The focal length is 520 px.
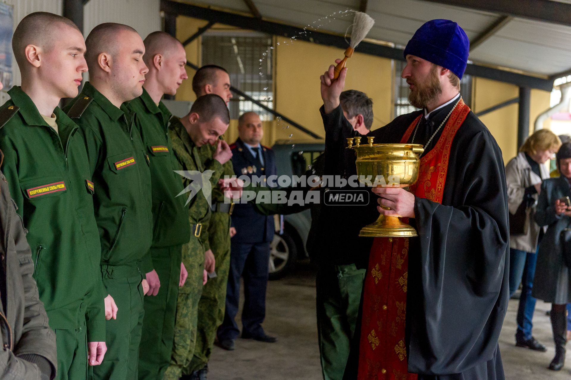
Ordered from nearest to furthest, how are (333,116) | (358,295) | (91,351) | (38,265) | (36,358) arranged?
(36,358) < (38,265) < (91,351) < (333,116) < (358,295)

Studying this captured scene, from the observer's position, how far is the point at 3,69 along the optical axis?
13.1 feet

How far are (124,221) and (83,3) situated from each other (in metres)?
3.84

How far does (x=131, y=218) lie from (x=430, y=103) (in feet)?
3.92

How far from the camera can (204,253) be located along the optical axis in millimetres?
2928

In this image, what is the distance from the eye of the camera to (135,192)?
2.03 meters

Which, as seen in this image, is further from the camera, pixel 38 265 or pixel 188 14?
pixel 188 14

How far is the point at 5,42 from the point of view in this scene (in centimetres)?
402

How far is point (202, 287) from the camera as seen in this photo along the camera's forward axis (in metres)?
2.92

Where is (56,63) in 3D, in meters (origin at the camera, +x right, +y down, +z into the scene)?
(-0.71, -0.39, 1.62)

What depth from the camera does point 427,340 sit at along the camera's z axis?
5.37ft

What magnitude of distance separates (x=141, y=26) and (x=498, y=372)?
270 inches

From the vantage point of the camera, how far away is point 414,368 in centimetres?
167

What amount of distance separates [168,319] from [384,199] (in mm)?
1361

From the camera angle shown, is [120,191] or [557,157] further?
[557,157]

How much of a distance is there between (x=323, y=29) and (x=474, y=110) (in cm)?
361

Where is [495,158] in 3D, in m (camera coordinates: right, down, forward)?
(0.69, -0.10, 1.73)

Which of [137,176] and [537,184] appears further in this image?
[537,184]

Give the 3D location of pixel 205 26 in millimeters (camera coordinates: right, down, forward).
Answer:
(-1461, -2965, 9500)

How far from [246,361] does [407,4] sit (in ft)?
15.0

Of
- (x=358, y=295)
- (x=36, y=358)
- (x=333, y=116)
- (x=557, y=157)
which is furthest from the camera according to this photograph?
(x=557, y=157)

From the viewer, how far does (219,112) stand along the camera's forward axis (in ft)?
9.67

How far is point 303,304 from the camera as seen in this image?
5250 millimetres
